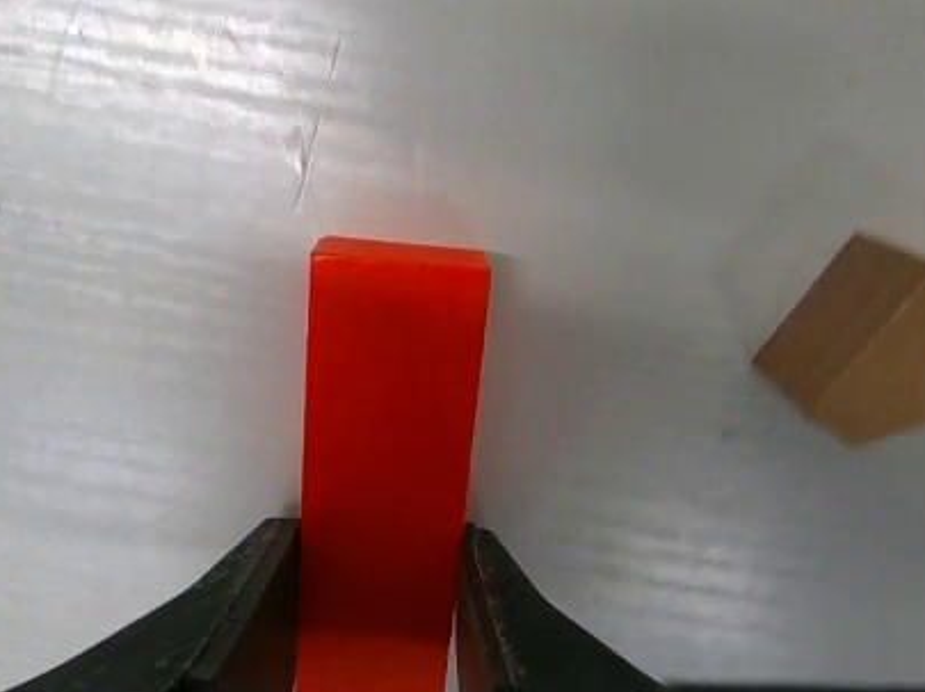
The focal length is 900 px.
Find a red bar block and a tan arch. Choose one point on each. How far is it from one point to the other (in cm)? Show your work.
Red bar block: pixel (398, 311), depth ≈ 12.5 cm
Tan arch: pixel (891, 346), depth ≈ 11.3 cm
Offset across the image ≈ 6.3 cm
Depth offset = 12.5 - 11.3 = 1.2 cm
Distance = √(offset across the image² + depth offset²) = √(6.3² + 1.2²) = 6.4 cm
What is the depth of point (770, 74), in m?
0.12
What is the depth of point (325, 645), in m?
0.15
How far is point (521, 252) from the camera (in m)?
0.13
